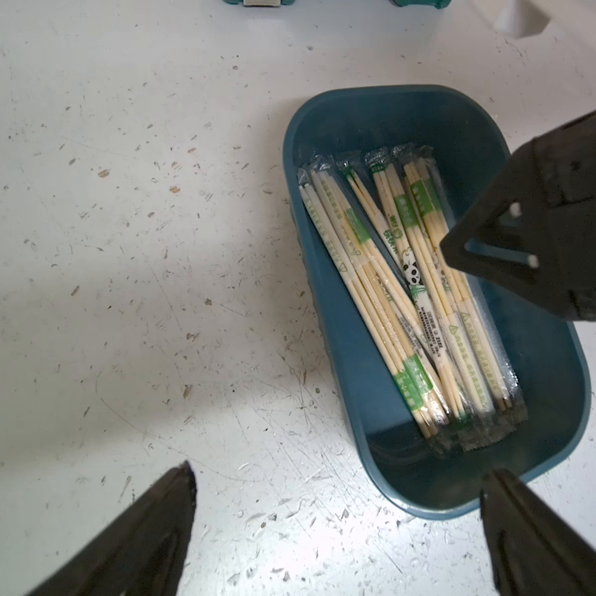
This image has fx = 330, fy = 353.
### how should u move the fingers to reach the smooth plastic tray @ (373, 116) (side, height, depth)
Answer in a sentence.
The TCP reaches the smooth plastic tray after a tool-frame translation of 0.023 m to the right, 0.088 m up and 0.205 m forward.

